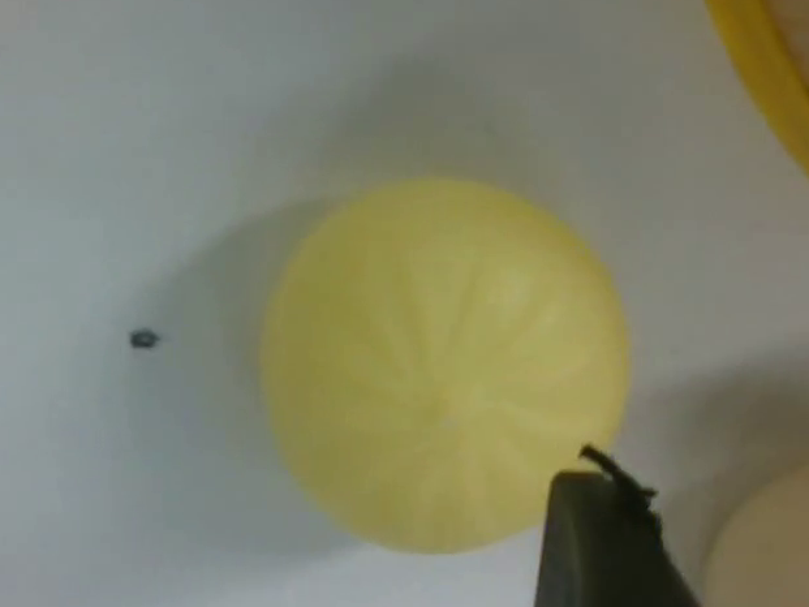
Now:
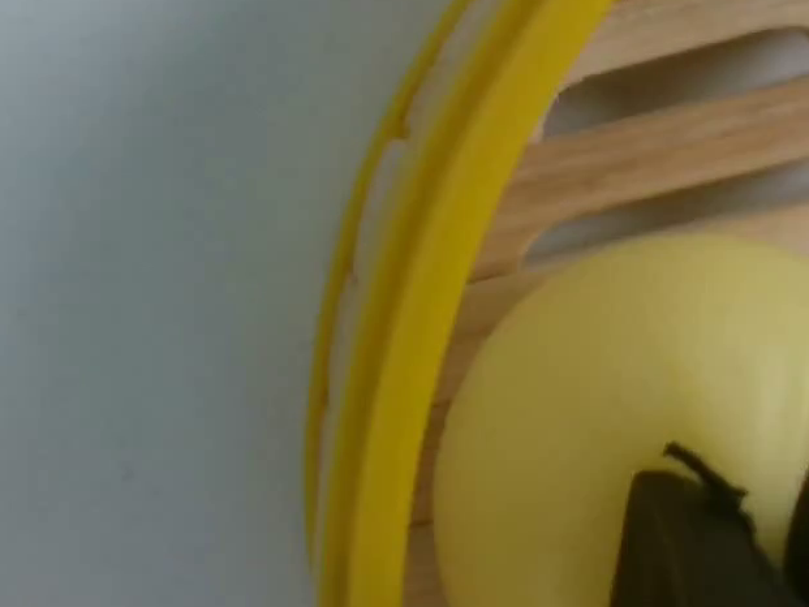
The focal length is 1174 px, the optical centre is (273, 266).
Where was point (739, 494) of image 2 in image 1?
on the gripper
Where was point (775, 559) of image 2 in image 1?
on the gripper
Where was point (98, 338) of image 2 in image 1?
out of view
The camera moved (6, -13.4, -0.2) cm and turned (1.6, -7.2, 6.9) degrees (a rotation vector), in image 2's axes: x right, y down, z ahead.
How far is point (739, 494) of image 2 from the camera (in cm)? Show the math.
Same point in image 1: it moves with the camera, so can't triangulate
Depth by eye ~ 10.9 cm
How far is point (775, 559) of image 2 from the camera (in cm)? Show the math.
Same point in image 1: it moves with the camera, so can't triangulate
Depth by eye ~ 10.7 cm
